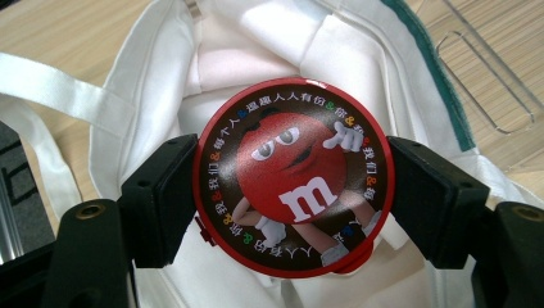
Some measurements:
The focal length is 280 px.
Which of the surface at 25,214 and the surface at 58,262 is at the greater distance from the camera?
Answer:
The surface at 25,214
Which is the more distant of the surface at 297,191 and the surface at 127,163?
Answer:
The surface at 127,163
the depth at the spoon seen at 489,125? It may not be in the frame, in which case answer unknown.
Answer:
unknown
